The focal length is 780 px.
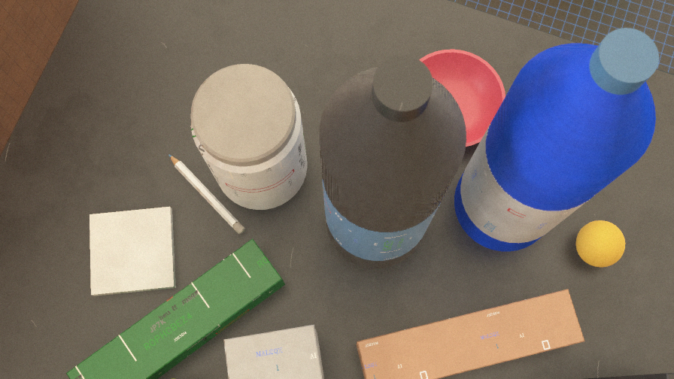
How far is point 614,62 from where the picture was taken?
391 mm

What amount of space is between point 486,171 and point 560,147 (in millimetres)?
109

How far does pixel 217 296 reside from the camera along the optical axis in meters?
0.637

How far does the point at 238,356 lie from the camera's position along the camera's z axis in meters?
0.573

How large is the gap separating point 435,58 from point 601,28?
913mm

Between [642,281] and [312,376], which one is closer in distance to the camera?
[312,376]

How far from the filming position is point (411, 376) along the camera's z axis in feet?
2.027

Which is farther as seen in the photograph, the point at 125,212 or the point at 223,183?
the point at 125,212

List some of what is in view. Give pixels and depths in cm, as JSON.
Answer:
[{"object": "bottle", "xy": [387, 159], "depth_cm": 42.6}, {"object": "box", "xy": [473, 340], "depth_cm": 62.5}, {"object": "jar", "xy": [250, 135], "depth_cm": 56.0}, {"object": "ball", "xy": [600, 244], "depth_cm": 64.4}]

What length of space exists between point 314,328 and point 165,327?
13.3 centimetres

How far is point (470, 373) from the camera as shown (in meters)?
0.655

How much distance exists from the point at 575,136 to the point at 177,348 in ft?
1.183

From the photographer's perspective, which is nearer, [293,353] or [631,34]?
[631,34]

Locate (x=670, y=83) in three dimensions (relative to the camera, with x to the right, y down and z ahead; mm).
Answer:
(309, -99, 721)

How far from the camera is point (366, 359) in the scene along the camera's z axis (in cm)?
62.1

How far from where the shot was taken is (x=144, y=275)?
0.669m

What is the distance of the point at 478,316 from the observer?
63.0cm

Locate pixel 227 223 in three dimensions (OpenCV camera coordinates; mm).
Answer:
(-97, 30, 689)
